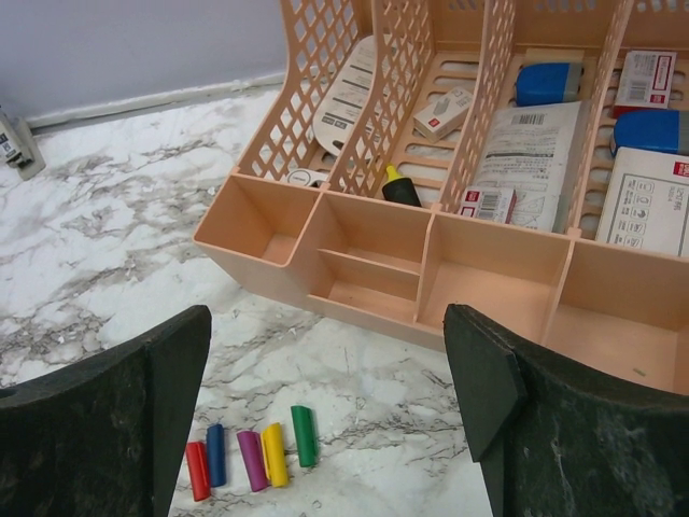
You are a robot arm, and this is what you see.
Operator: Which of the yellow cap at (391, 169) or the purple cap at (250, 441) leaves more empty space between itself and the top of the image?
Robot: the purple cap
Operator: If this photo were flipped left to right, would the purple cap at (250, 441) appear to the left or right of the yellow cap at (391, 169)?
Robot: right
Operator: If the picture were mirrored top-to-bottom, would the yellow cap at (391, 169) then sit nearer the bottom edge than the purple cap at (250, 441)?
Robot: yes
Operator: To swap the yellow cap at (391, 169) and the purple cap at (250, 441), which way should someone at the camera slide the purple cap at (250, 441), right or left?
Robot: right
